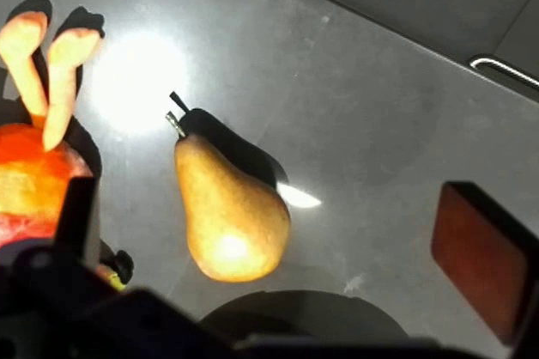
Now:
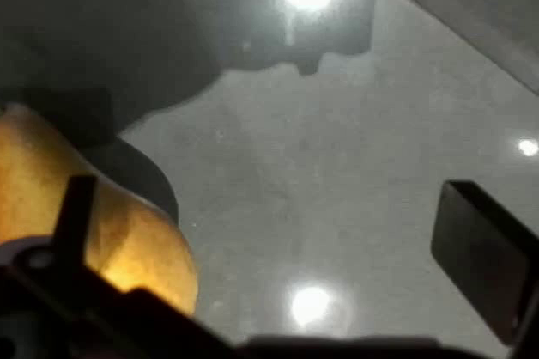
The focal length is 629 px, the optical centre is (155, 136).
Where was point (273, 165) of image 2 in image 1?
[347, 158]
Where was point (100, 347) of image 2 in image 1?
on the gripper
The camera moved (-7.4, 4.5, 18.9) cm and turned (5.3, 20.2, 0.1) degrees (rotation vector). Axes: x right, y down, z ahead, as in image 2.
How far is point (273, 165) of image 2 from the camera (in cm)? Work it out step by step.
Same point in image 1: (347, 158)
Lens distortion: small
Without the rotation = (347, 158) rotated by (-5.3, -20.2, -0.1) degrees = (120, 215)
Shift in x = 120 - 273 = -153 px
Pixels from centre = 120 - 155 = -35 px
Depth = (focal length * move right - pixels from centre * move ahead) / shift = (629 * (-7.4) - (-35) * 18.9) / (-153) = (-4654.6 - (-661.5)) / (-153) = -3993.1 / (-153) = 26.1 cm
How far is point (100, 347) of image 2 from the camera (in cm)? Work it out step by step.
Same point in image 1: it moves with the camera, so can't triangulate
Estimated depth ~ 9.0 cm
